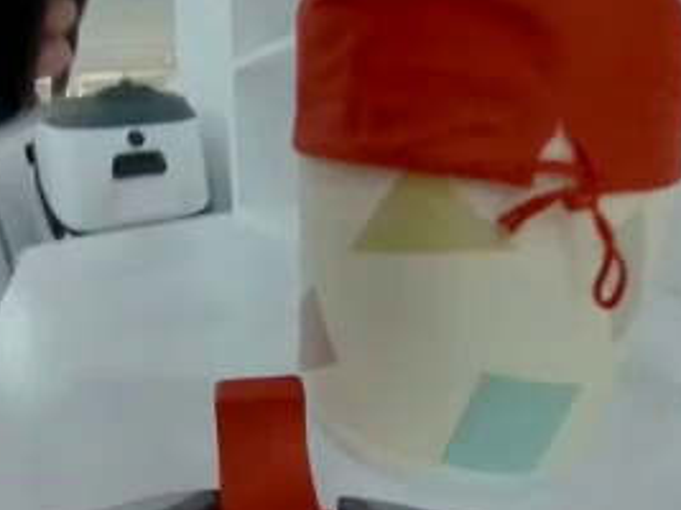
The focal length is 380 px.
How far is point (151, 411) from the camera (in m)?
0.20
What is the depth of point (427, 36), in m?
0.09
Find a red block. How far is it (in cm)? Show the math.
Pixel: (271, 488)
Endpoints: (221, 486), (316, 485)
Span in the image = √((316 − 221)² + (486 − 485)²) = 95 px
Real span ≈ 2.8 cm
Distance = focal length × real span ÷ span in the image = 380 × 2.8 ÷ 95 = 11.2 cm
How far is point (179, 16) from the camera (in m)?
1.41
